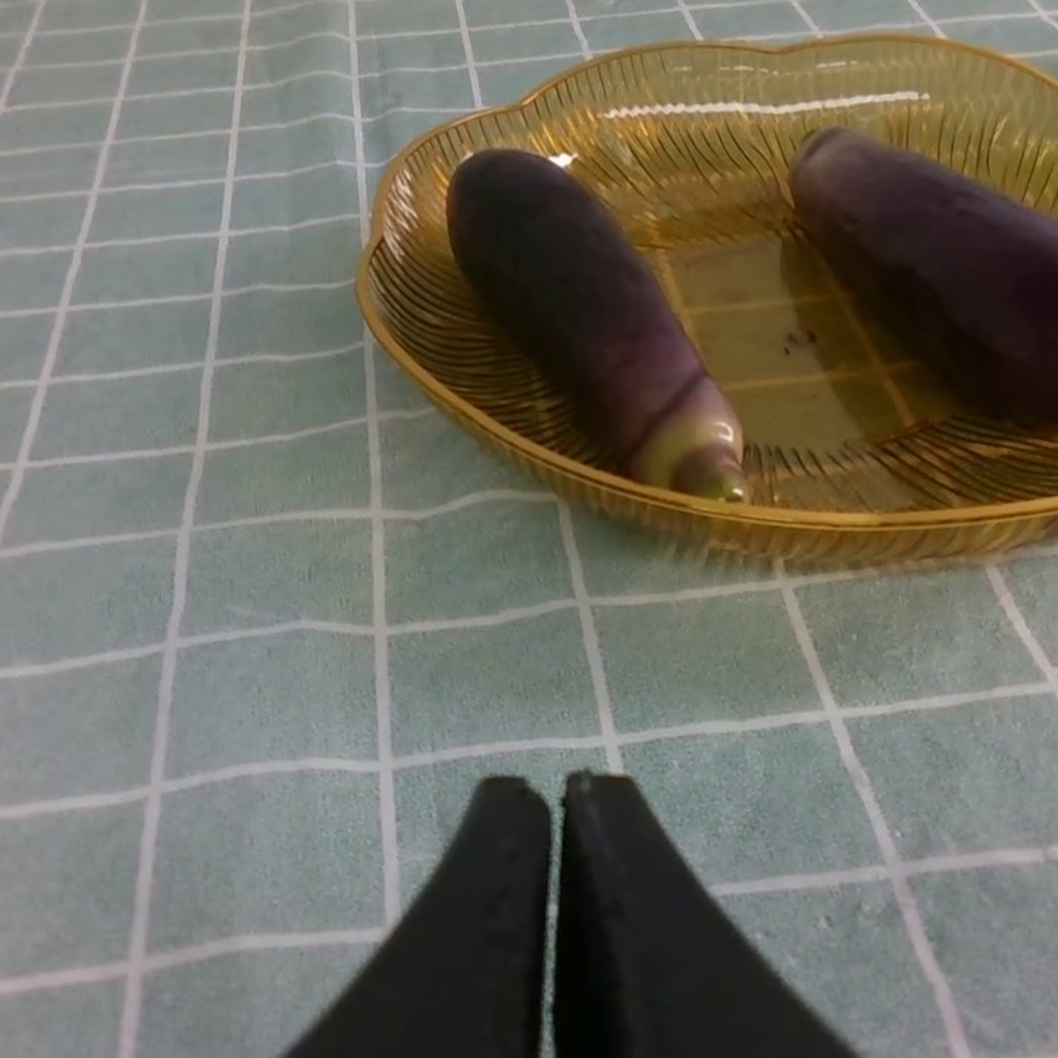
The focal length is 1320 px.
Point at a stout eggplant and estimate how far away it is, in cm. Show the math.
Position in the image: (556, 269)
Edges: (549, 376), (657, 285)
Size in the image = √((657 - 549)² + (376 - 285)²) = 141 px
True size ≈ 3.7 cm
Distance from the camera = focal length · true size / size in the image = 1320 · 3.7 / 141 = 34.6 cm
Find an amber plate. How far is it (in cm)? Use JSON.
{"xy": [902, 479], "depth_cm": 33.5}
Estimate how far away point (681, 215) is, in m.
0.433
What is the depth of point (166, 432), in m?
0.369
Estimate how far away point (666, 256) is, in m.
0.421
